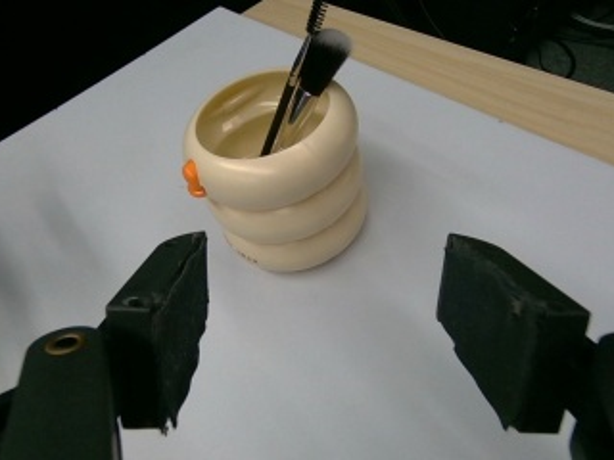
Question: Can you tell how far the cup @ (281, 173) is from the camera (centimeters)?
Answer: The estimated depth of the cup @ (281, 173) from the camera is 21 cm.

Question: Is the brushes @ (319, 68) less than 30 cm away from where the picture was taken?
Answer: yep

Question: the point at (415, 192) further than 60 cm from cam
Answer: nope

